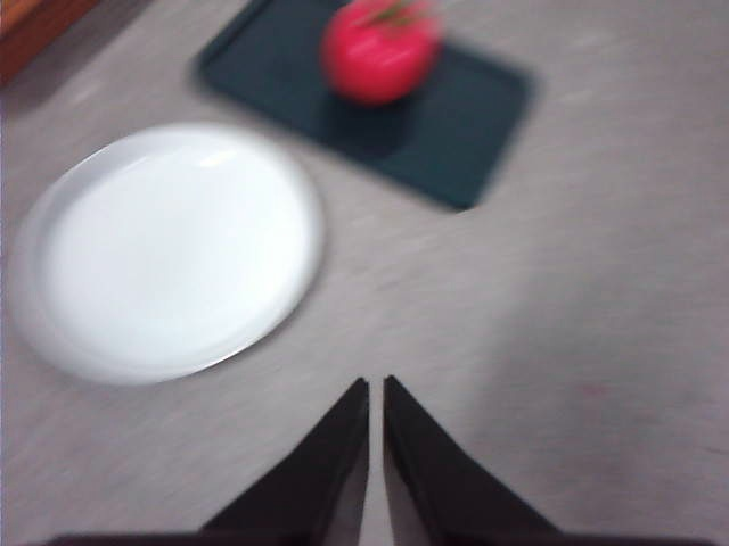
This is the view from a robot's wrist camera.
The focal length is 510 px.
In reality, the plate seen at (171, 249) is 219 millimetres wide.
